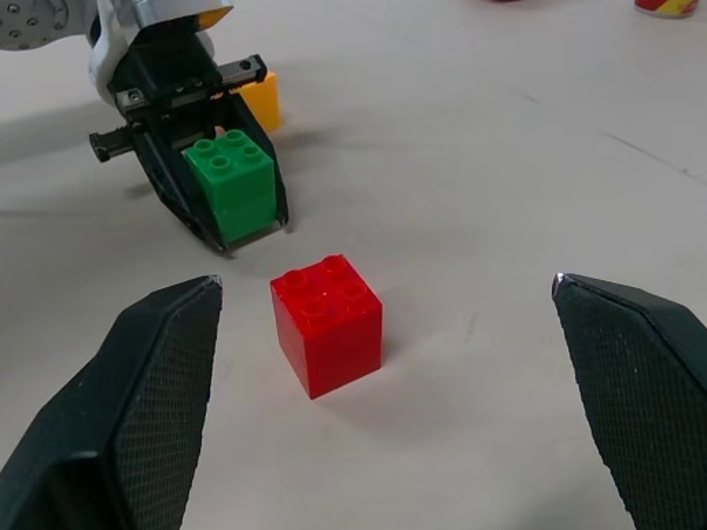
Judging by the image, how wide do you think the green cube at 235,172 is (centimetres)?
~3.4 centimetres

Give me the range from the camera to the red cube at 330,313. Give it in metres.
~0.186 metres

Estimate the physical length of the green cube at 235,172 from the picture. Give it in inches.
~1.9 inches

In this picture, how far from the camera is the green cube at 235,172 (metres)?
~0.248 metres

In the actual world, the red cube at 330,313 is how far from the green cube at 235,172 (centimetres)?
~9.4 centimetres

